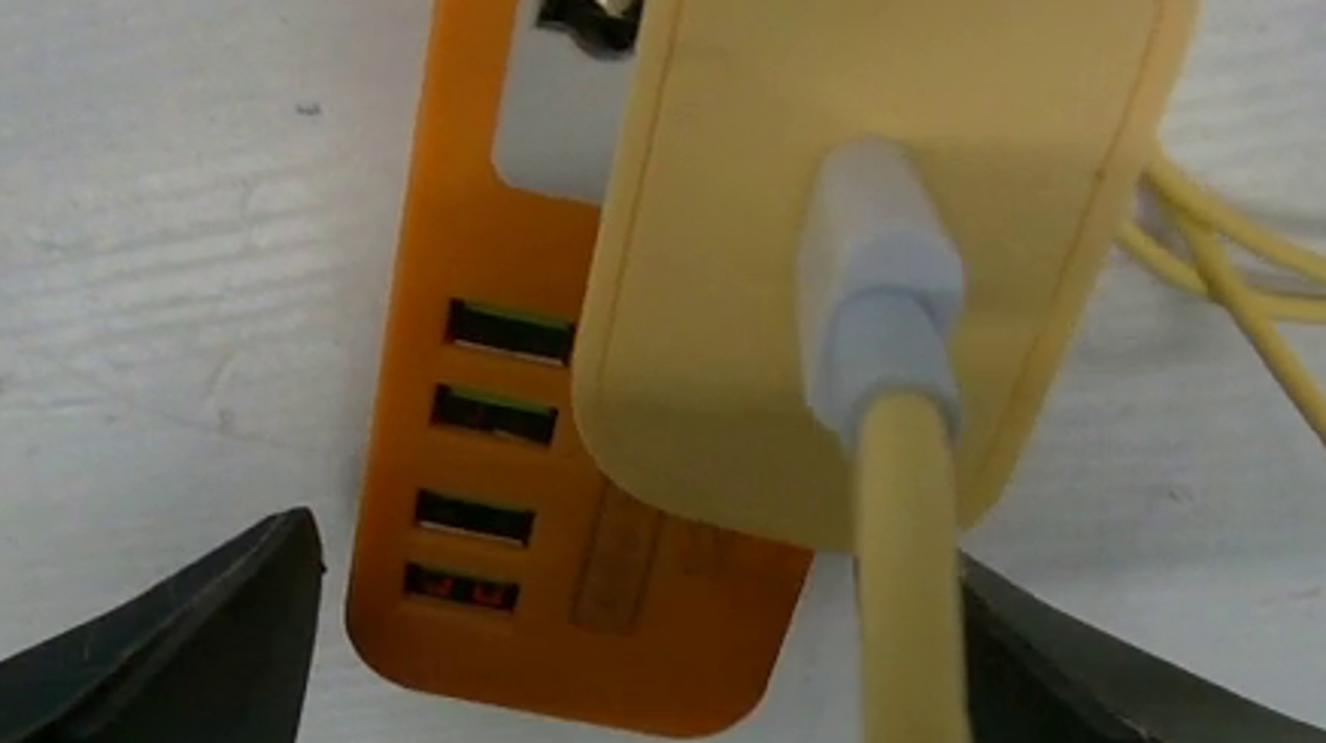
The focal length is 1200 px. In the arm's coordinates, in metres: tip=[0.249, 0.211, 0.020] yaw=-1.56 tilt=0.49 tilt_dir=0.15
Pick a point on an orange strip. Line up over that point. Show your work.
Orange strip: pixel (696, 674)
Spot straight below the gripper: (586, 544)
Error right in the image ~ 0.014 m
Error up in the image ~ -0.006 m
Image right, in the arm's axes = (cos(yaw), sin(yaw)) = (cos(-1.56), sin(-1.56)) = (0.011, -1.000)
Image up, in the arm's axes = (-sin(yaw), cos(yaw)) = (1.000, 0.011)
Move = error right * image right + error up * image up = 0.014 * (0.011, -1.000) + (-0.006) * (1.000, 0.011) = (-0.006, -0.014) m
New position = tip + move = (0.249, 0.211) + (-0.006, -0.014) = (0.243, 0.197) m
Distance to move = sqrt((-0.006)**2 + (-0.014)**2) = 0.015 m
Lined up already (within 0.02 m)? 0.015 < 0.02, so yes
